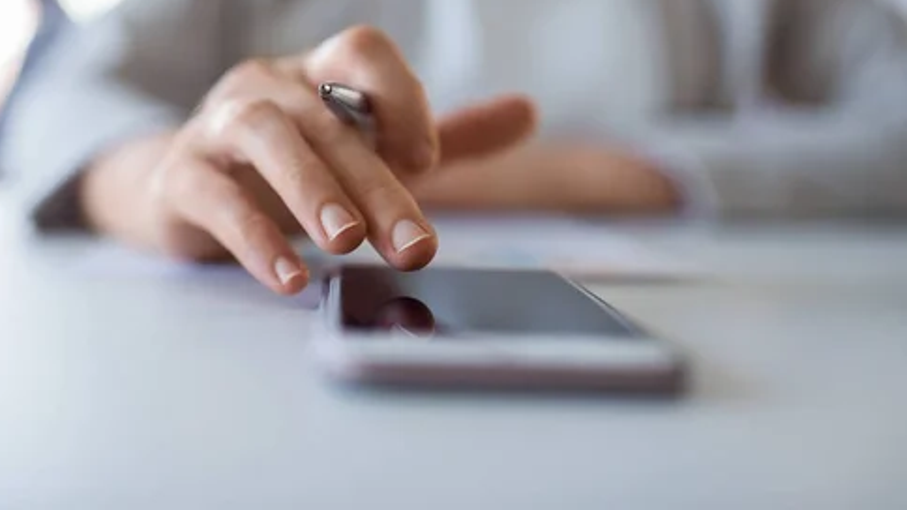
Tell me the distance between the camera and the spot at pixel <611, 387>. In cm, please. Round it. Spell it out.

Twenty-five centimetres.

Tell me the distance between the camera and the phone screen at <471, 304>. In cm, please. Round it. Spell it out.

Twenty-nine centimetres.

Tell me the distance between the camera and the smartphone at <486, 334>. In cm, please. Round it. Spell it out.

Twenty-six centimetres.

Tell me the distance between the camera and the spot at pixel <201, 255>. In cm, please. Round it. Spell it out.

Thirty-eight centimetres.

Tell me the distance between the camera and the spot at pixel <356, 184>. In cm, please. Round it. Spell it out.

Thirty-one centimetres.

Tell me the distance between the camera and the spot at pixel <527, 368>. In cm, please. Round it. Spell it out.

Twenty-five centimetres.

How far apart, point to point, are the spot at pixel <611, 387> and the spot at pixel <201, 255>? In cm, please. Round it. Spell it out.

Sixteen centimetres.

